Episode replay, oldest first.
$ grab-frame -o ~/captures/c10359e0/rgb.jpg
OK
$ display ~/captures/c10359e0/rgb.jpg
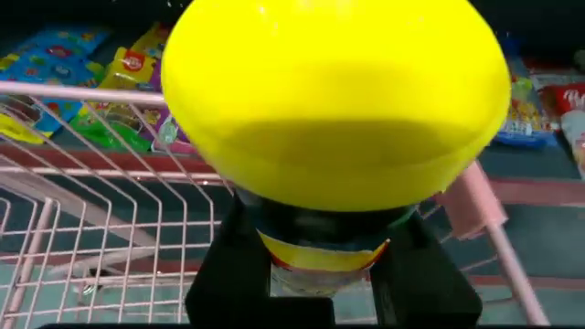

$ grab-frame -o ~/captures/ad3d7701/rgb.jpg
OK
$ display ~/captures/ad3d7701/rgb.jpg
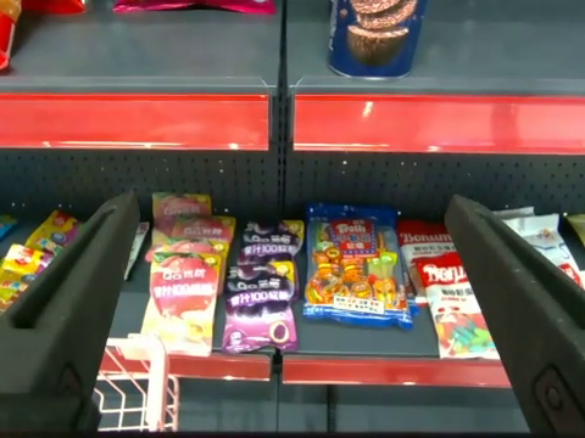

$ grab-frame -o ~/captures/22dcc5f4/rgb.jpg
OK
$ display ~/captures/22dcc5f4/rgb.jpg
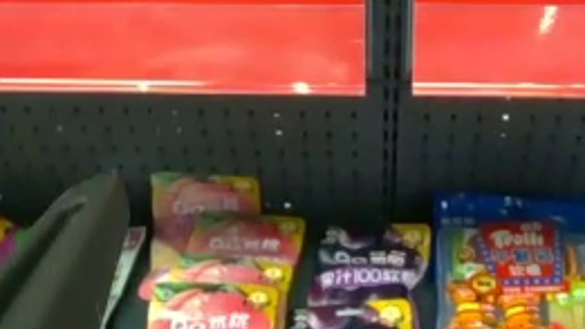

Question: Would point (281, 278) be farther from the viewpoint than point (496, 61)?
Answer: Yes.

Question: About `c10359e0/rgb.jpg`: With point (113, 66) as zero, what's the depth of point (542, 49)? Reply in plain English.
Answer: The additional distance from the camera to point (542, 49), beyond point (113, 66), is 12.5 cm.

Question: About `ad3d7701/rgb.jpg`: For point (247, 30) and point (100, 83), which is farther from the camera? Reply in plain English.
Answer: Between point (247, 30) and point (100, 83), the greater distance from the camera belongs to point (247, 30).

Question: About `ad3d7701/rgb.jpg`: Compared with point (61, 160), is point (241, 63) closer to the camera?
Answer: Yes.

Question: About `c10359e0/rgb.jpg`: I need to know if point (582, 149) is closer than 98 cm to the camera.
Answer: Yes.

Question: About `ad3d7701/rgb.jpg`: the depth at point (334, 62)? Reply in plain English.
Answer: From the lens, point (334, 62) is about 30.1 cm away.

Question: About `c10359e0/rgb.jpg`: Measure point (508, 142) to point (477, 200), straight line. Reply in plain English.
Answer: Straight-line distance, point (508, 142) to point (477, 200): 34.6 cm.

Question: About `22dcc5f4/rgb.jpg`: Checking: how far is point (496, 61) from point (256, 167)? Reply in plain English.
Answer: The vector from point (496, 61) to point (256, 167) has a length of 46.8 cm.

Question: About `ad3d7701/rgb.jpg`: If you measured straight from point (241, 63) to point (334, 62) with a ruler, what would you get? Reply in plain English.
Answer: The direct distance between point (241, 63) and point (334, 62) works out to 7.2 cm.

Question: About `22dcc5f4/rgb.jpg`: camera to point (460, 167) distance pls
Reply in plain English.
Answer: From the look of it, point (460, 167) is 71.0 cm from the camera.

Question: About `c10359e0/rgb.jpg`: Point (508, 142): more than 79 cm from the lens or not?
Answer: No.

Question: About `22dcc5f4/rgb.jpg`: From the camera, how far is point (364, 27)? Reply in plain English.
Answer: The distance between the lens and point (364, 27) is 28.6 cm.

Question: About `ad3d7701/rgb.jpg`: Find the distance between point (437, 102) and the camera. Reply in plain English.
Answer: The range from the camera to point (437, 102) is 27.9 cm.

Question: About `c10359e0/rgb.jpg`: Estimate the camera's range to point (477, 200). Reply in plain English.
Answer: Point (477, 200) lies at roughly 16.0 cm from the camera.

